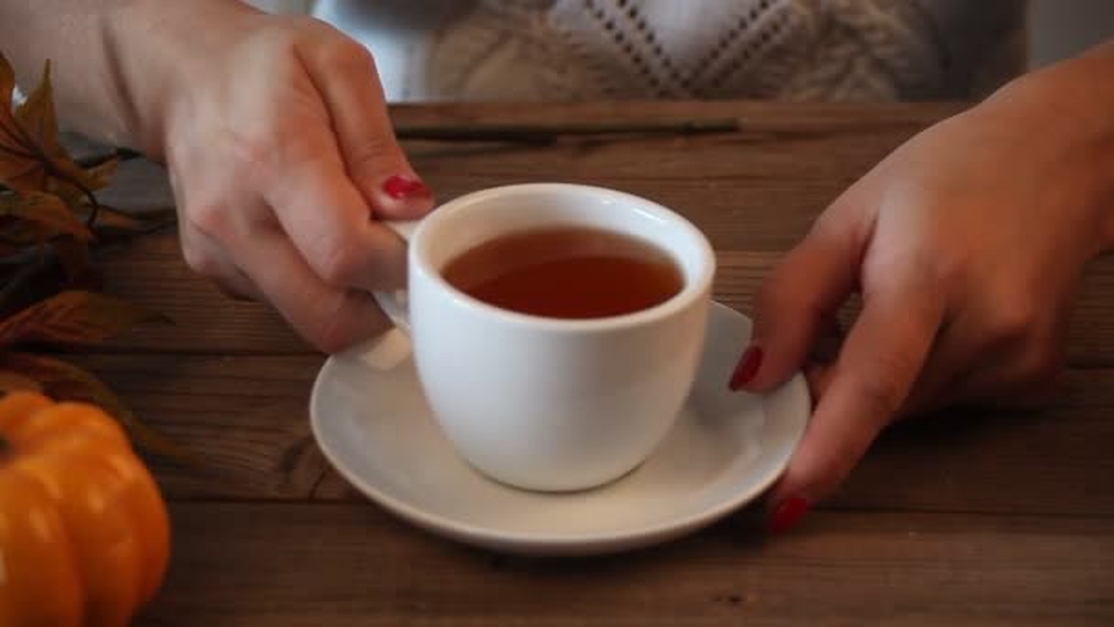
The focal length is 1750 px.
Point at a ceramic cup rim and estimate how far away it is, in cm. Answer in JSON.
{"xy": [557, 323], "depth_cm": 46.0}
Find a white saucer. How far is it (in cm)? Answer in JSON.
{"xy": [556, 525], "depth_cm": 49.2}
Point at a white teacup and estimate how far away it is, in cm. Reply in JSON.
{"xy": [545, 360], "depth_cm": 46.4}
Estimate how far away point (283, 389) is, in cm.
56.7
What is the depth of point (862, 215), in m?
0.550
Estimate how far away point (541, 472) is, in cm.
49.3
